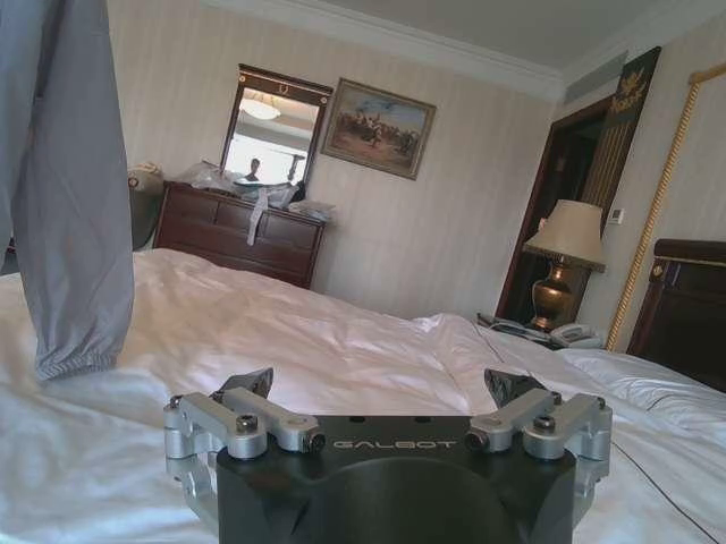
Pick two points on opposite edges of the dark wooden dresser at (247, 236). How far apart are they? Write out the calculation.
Real size: about 114.1 cm
Opposite edges: (161, 213), (315, 255)
Size in pixels = sqrt((315 - 161)^2 + (255 - 213)^2) = 160 px
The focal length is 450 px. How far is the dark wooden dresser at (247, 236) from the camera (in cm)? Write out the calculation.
Depth = focal length * real size / size in pixels = 450 * 114.1 / 160 = 320.9 cm
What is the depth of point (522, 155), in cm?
369.2
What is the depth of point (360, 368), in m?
0.955
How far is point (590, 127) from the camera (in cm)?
324.8
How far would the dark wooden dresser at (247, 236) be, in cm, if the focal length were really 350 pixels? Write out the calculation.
Depth = focal length * real size / size in pixels = 350 * 114.1 / 160 = 249.6 cm
